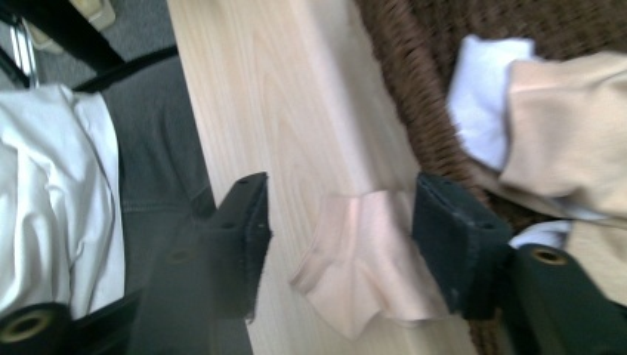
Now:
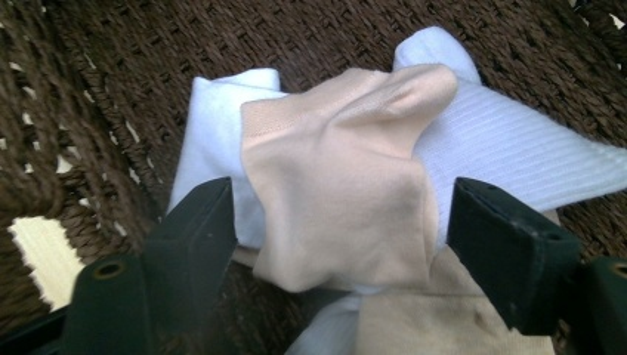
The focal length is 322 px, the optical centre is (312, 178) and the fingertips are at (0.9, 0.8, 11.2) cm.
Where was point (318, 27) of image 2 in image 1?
[568, 18]
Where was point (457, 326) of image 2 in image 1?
out of view
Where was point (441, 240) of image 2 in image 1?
out of view
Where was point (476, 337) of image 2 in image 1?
out of view
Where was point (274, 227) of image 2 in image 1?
[526, 150]
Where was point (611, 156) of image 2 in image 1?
out of view
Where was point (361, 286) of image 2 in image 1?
[583, 210]
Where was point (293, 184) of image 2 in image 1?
[557, 120]
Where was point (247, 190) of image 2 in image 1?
[498, 123]
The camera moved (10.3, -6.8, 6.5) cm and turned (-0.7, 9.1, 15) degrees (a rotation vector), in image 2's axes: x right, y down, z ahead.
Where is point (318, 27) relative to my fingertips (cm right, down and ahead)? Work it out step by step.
In image 1: (568, 18)
Lens distortion: small
Without the rotation = (568, 18) rotated by (0.7, -9.1, -15) degrees = (451, -21)
Parallax in x = 451 - 318 = 133 px
Pixels from centre = 451 - 312 = 139 px
Depth = (focal length * move right - pixels from centre * move ahead) / parallax = (322 * 10.3 - 139 * 6.5) / 133 = (3316.6 - 903.5) / 133 = 2413.1 / 133 = 18.1 cm
Right of the camera = (x - centre x) * depth / focal length = (318 - 312) * 18.1 / 322 = 0.3 cm
Down from the camera = (y - centre y) * depth / focal length = (27 - 178) * 18.1 / 322 = -8.5 cm
From the fingertips = (right, down, depth) - fingertips = (0.3, -8.5, 18.1) - (0.9, 0.8, 11.2) = (-0.6, -9.3, 6.9) cm
Is that point where the fingertips would close? no
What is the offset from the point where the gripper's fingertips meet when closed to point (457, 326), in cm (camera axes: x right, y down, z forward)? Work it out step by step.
In image 1: out of view, so can't triangulate
Estimated depth: about 14.0 cm
Right of the camera = (x - centre x) * depth / focal length = (457 - 312) * 14.0 / 322 = 6.3 cm
Down from the camera = (y - centre y) * depth / focal length = (326 - 178) * 14.0 / 322 = 6.4 cm
From the fingertips = (right, down, depth) - fingertips = (6.3, 6.4, 14.0) - (0.9, 0.8, 11.2) = (5.4, 5.6, 2.8) cm
Is that point where the fingertips would close? no
